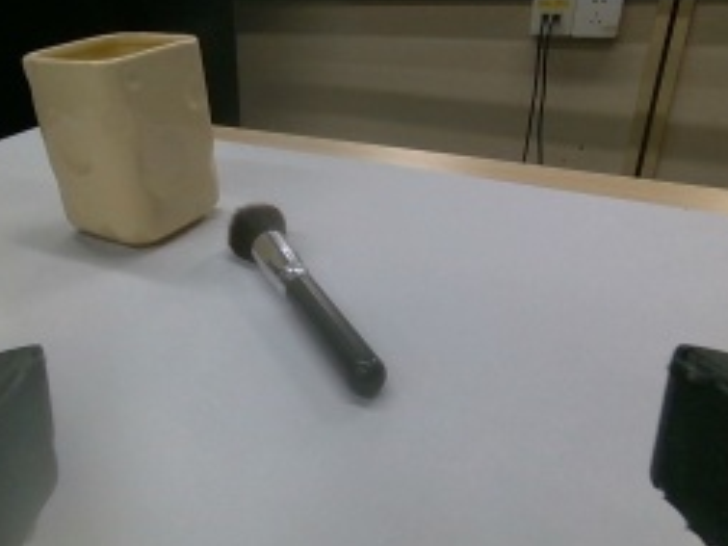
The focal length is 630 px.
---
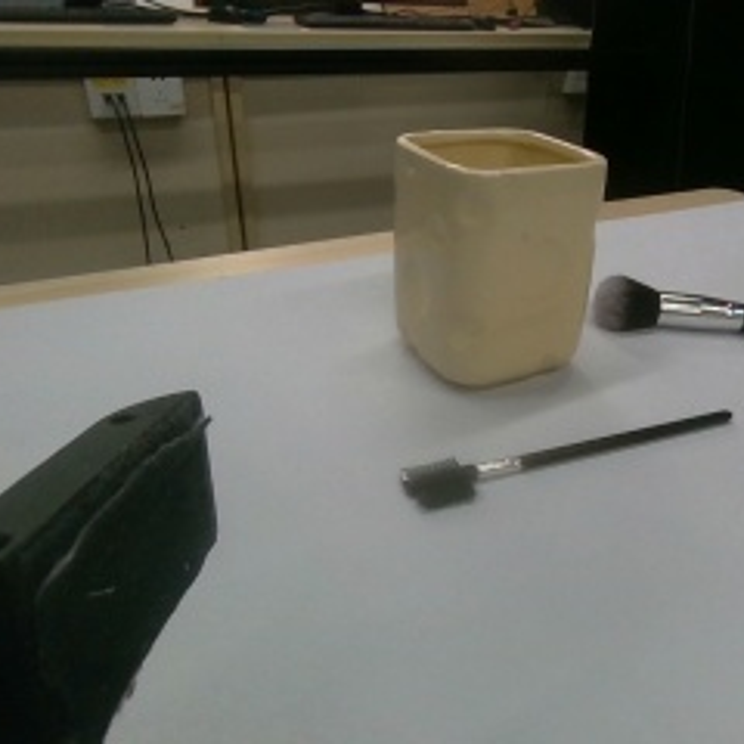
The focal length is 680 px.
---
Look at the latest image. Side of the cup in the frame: right.
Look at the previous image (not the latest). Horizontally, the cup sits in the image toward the left.
